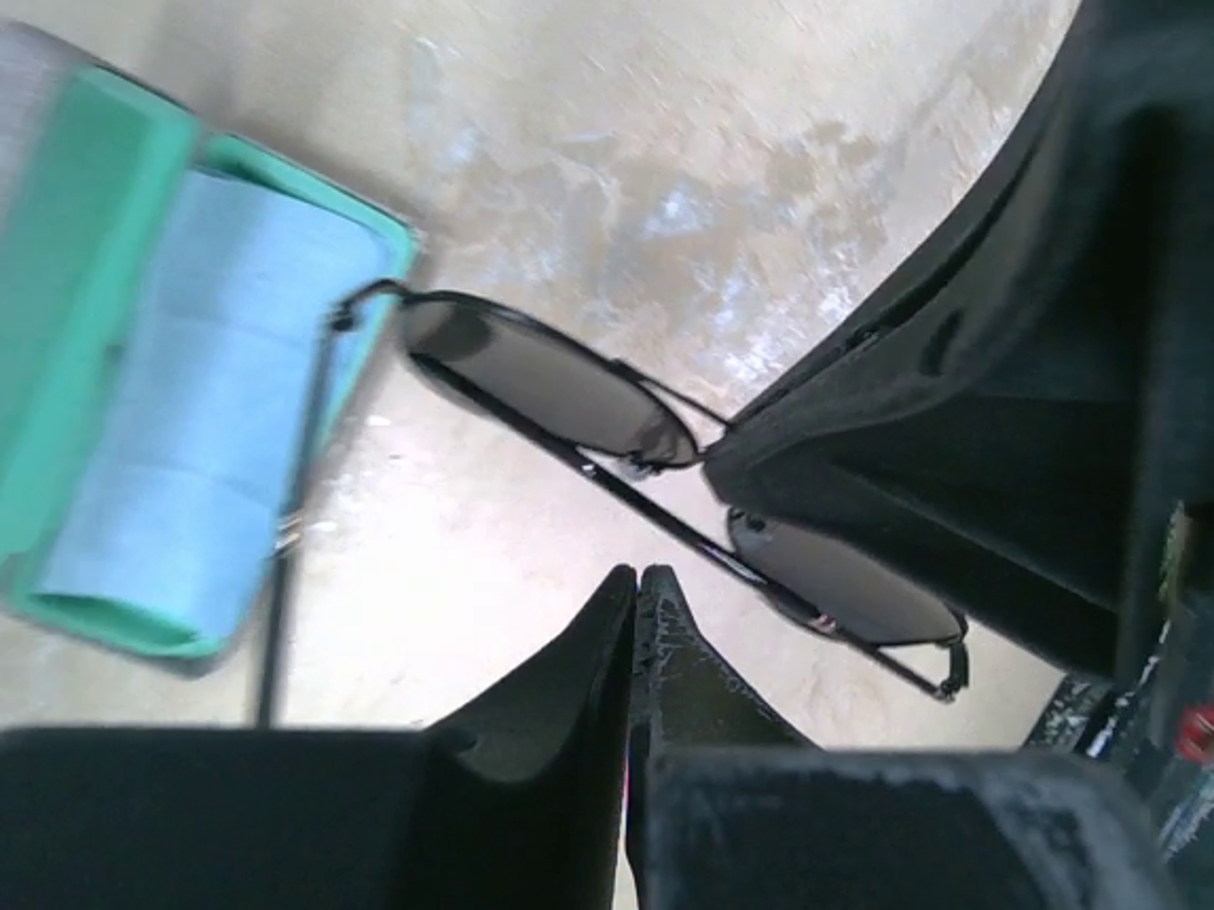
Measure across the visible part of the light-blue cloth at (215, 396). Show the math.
Physical size ≈ 14.1 cm
Edges: (133, 606), (294, 199)
Apparent size = sqrt((294 - 133)^2 + (606 - 199)^2) = 438 px
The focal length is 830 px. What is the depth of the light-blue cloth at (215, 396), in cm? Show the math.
Depth = focal length * physical size / apparent size = 830 * 14.1 / 438 = 26.7 cm
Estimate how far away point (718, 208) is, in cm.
28.0
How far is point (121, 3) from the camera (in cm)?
23.4
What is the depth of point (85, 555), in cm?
25.1
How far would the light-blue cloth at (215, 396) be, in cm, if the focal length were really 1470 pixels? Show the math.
Depth = focal length * physical size / apparent size = 1470 * 14.1 / 438 = 47.3 cm
